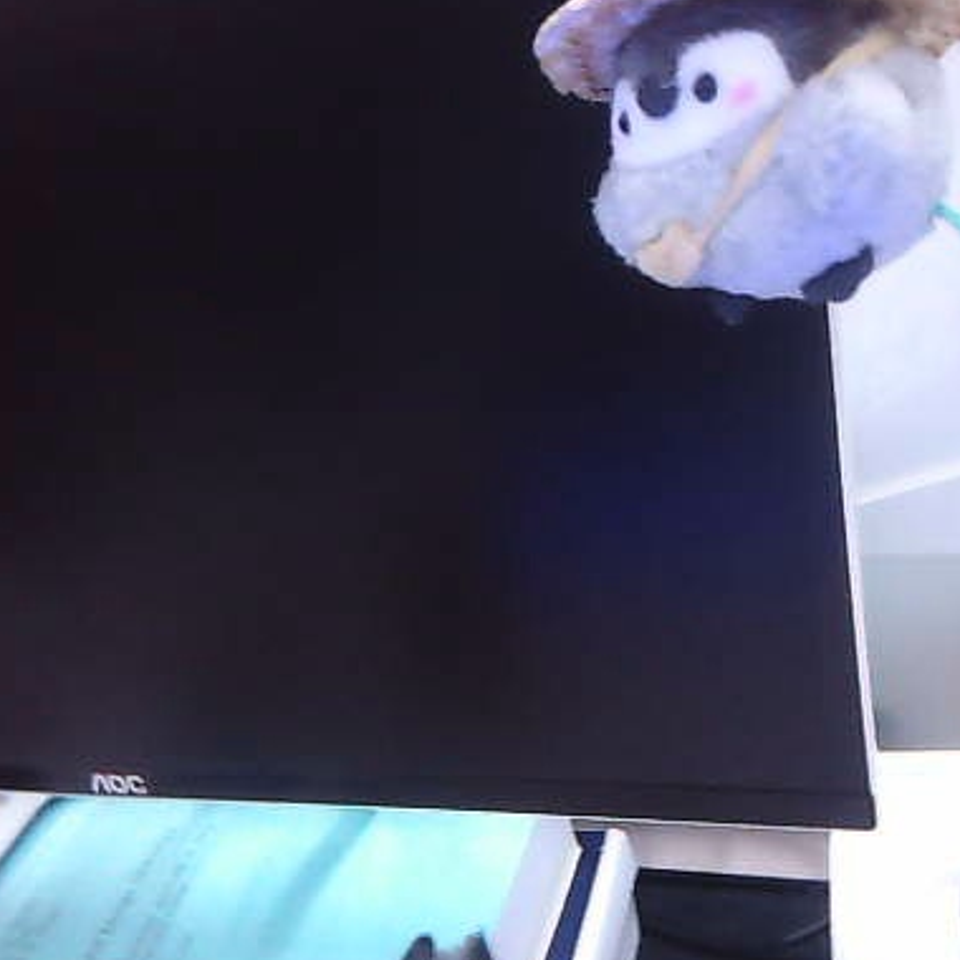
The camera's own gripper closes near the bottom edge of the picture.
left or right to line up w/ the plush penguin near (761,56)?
Right
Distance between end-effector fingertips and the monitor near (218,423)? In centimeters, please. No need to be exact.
24 cm
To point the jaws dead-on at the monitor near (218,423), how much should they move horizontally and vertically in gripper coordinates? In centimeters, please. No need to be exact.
9 cm to the left; 6 cm down
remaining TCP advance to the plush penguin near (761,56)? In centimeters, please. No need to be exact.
13 cm
